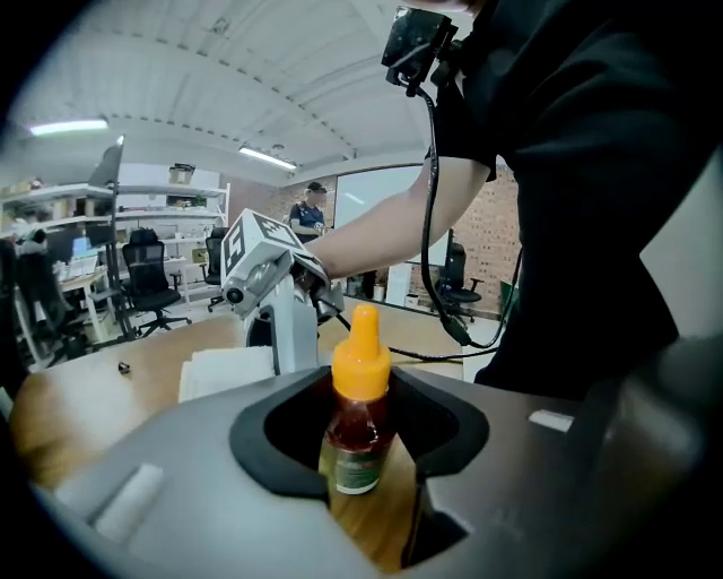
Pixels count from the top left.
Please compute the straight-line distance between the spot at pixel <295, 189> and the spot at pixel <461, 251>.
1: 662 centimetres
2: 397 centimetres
2
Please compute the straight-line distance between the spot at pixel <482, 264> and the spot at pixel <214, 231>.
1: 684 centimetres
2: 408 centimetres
2
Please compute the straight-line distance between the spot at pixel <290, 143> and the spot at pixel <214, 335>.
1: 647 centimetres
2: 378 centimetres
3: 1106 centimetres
2
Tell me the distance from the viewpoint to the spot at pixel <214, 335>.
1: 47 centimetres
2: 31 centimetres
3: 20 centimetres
2
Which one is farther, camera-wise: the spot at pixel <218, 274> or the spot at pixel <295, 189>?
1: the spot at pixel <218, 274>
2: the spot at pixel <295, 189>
2
